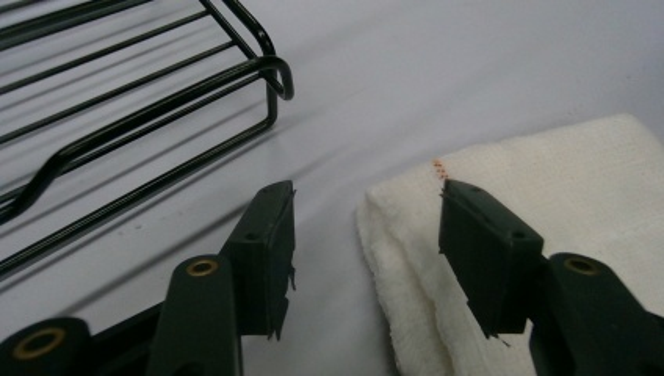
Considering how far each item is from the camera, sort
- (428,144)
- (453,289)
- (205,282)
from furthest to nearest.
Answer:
(428,144) > (453,289) > (205,282)

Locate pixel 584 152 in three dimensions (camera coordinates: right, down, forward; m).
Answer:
(0.102, -0.014, 0.137)

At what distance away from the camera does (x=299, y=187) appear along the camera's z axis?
137 mm

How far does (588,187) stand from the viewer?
129mm

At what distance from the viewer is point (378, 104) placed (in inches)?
6.28

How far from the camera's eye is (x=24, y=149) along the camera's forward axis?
132 mm

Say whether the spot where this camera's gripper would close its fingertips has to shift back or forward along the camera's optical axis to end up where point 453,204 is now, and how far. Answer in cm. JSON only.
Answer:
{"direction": "back", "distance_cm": 2.6}

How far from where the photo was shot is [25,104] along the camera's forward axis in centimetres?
14.1

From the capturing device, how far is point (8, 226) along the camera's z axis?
11.9cm

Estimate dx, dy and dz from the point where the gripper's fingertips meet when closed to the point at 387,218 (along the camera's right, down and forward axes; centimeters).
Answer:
(1.1, 0.4, 1.7)

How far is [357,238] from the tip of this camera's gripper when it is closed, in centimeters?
2.0

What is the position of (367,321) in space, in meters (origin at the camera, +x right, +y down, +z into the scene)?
(0.012, 0.046, 0.117)

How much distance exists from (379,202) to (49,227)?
0.395 feet

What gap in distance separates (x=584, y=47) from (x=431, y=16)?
0.09 metres

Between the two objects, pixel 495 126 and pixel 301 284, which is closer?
pixel 301 284

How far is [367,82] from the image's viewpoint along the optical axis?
0.540 ft

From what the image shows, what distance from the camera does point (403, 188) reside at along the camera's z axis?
0.13 m

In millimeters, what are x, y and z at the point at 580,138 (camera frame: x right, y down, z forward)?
(102, -20, 139)

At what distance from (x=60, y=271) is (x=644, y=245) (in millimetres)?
205

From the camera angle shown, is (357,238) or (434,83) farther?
(434,83)

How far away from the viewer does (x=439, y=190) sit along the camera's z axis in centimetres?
12.9

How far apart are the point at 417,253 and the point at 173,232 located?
0.290ft

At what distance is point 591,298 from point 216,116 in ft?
0.46

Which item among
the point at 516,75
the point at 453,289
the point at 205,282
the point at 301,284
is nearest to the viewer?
the point at 205,282

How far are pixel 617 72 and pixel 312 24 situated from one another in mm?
170

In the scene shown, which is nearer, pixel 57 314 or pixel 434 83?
pixel 57 314

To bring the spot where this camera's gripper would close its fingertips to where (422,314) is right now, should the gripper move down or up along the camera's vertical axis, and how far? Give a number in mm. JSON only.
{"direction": "down", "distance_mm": 36}
